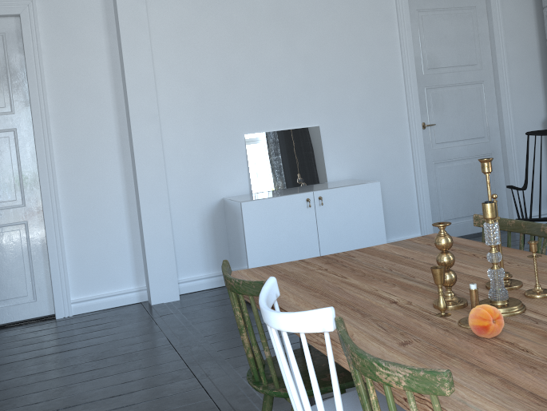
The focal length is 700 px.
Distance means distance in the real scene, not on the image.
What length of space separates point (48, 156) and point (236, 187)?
1.54 meters

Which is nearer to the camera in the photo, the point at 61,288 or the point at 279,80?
the point at 61,288

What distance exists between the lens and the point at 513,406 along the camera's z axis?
54.2 inches

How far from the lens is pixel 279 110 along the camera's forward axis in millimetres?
6065

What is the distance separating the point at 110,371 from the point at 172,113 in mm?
2326

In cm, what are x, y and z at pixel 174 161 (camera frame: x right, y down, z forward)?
(-81, -36, 580)

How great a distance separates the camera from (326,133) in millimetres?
6222

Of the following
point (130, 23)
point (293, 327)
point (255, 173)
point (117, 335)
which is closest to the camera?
point (293, 327)

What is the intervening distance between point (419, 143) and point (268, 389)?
4.51 m

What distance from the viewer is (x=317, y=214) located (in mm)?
5645

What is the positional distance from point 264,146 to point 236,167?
0.99ft

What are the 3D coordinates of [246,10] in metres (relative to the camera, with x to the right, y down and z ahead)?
(-0.23, -1.66, 5.90)

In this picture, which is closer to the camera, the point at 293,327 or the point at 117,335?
the point at 293,327

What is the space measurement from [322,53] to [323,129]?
0.68 metres

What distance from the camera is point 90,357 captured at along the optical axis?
4504 millimetres

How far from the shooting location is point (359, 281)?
2.53 metres

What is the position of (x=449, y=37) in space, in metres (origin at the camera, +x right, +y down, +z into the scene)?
(1.71, -1.61, 6.63)

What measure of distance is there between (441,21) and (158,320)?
3.82m

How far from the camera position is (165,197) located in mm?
5603

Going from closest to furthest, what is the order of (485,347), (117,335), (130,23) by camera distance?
1. (485,347)
2. (117,335)
3. (130,23)

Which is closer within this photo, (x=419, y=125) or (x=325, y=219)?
(x=325, y=219)

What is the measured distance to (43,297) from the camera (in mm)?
5609

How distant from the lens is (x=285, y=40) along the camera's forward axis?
604 centimetres
